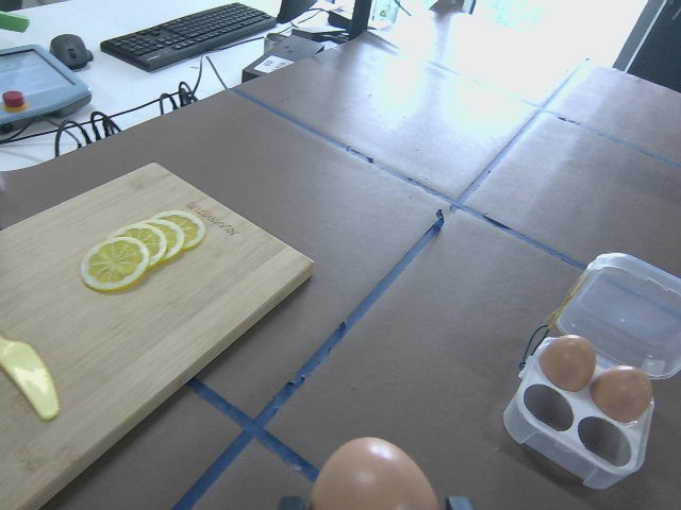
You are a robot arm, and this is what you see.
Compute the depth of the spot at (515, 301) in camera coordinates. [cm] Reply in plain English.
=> I'd say 52.9 cm.
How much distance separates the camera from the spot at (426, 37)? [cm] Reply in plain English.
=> Maybe 111.8 cm.
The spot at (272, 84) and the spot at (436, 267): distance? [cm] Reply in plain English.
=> Approximately 45.6 cm.
